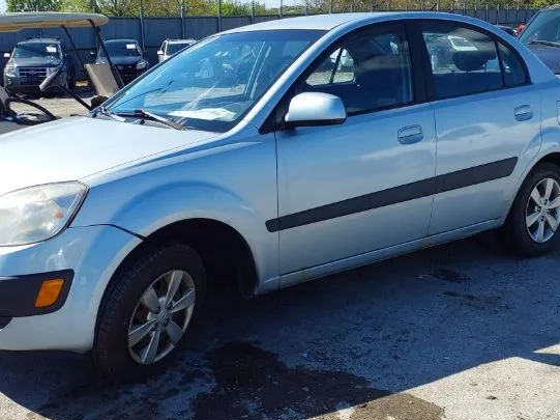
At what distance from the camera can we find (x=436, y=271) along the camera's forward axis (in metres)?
4.82

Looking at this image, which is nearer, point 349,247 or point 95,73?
point 349,247

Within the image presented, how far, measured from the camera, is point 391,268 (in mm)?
4874

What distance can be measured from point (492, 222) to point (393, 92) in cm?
128

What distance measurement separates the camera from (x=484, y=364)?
11.5 ft

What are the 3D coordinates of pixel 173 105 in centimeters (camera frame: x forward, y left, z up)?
(392, 62, 61)

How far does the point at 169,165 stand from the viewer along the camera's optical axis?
10.5ft

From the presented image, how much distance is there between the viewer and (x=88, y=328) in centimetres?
299

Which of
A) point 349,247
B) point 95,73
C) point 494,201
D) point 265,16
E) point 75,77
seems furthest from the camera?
point 265,16

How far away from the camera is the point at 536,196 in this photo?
4953 millimetres

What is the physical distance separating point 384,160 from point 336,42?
2.41 ft

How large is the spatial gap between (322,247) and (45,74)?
55.0ft

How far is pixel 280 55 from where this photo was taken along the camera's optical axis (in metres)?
3.91

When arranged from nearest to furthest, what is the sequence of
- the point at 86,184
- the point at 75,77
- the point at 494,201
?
the point at 86,184
the point at 494,201
the point at 75,77

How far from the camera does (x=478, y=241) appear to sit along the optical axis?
5359 millimetres

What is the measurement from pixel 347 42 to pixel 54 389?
2479 millimetres

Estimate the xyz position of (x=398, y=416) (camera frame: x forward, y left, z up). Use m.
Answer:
(3.05, -0.52, -0.91)

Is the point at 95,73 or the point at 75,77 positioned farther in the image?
the point at 75,77

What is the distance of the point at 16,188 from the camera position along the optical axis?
302cm

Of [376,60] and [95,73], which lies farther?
[95,73]

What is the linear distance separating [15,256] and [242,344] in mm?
1377

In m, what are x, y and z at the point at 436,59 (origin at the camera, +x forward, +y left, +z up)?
(4.38, -1.00, 0.96)

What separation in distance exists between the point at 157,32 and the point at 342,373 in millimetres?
25522
